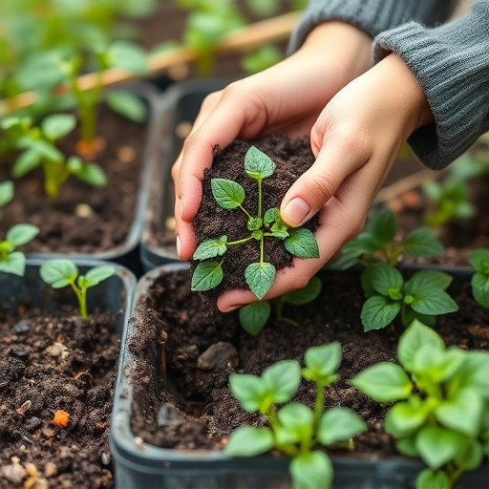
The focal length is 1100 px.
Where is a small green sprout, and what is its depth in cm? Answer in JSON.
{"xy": [254, 228], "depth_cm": 64.0}
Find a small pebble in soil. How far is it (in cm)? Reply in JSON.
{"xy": [218, 357], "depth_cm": 69.0}
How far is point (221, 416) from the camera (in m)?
0.645
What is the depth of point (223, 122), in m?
0.677
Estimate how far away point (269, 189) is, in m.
0.653
